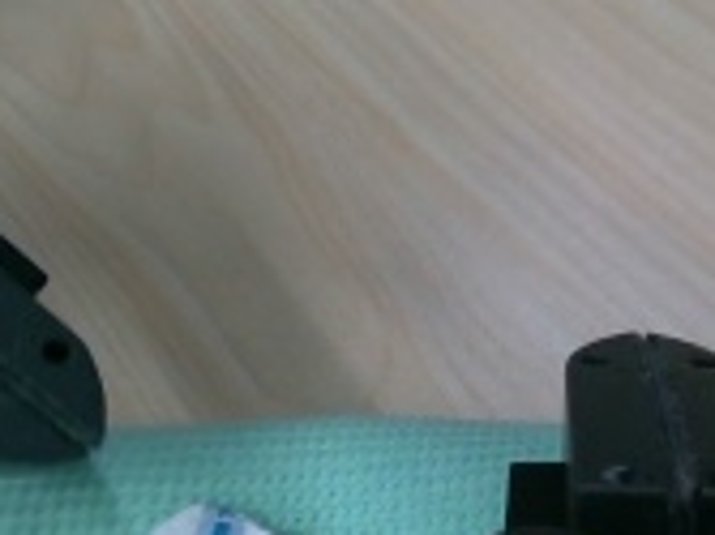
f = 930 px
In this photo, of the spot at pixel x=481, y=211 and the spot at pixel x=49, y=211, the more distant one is the spot at pixel x=49, y=211.
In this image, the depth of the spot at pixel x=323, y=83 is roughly 23.9 centimetres.
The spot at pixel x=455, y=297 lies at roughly 18.9 centimetres from the camera.
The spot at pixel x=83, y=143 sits 24.7 centimetres from the camera.
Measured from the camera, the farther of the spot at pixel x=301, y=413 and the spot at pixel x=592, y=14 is the spot at pixel x=592, y=14.
